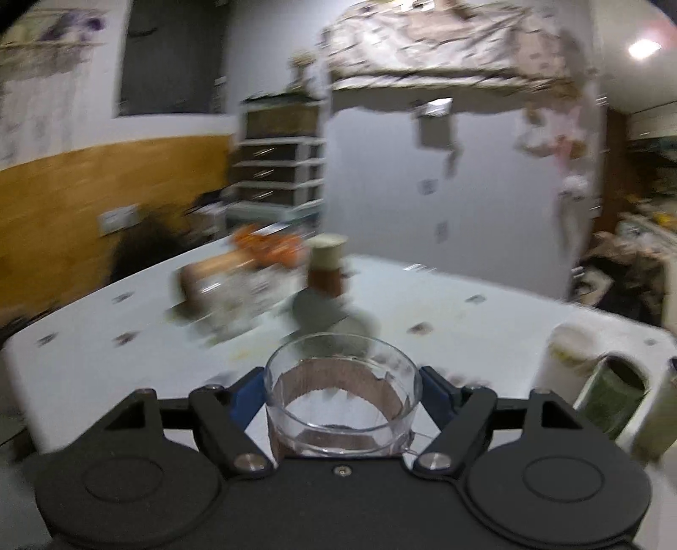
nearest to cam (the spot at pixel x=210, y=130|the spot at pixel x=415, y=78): the spot at pixel x=415, y=78
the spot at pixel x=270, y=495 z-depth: 4.8 cm
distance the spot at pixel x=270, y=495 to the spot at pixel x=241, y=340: 37.9 cm
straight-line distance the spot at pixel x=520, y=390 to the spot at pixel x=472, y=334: 12.9 cm
